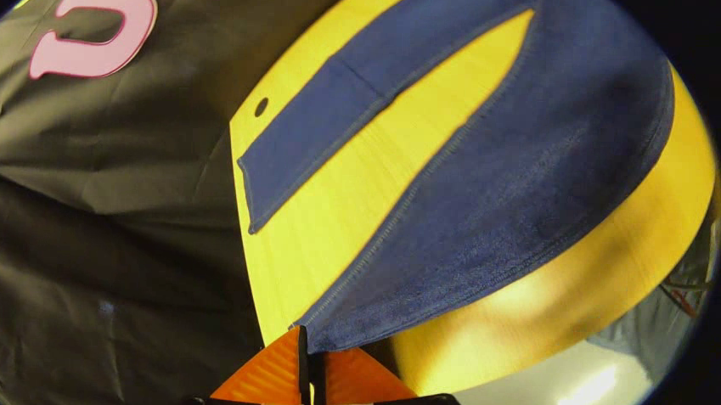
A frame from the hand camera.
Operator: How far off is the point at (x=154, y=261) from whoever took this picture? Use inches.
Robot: about 23.5 inches
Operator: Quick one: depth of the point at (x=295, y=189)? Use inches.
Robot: about 14.7 inches
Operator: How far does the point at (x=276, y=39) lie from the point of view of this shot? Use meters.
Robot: about 0.583 meters
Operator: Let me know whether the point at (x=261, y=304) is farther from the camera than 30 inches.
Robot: no
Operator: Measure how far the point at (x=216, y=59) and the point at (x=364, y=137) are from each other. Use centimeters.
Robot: about 54.6 centimeters
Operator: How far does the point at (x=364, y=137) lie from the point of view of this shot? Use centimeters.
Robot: about 32.1 centimeters
